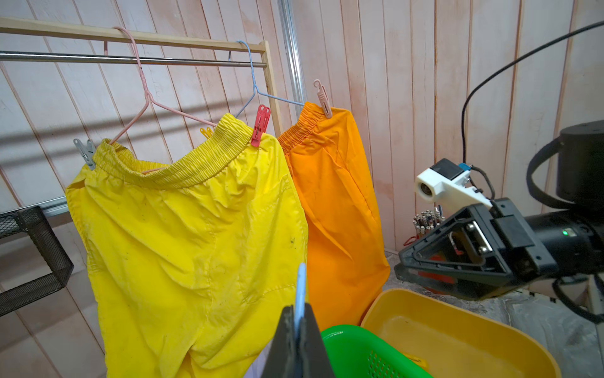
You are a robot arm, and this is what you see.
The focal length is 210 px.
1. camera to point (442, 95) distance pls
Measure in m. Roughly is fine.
0.52
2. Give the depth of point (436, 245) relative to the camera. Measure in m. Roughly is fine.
0.22
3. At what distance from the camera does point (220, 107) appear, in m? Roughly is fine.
0.64
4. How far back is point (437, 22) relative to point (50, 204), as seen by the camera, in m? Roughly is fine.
0.08
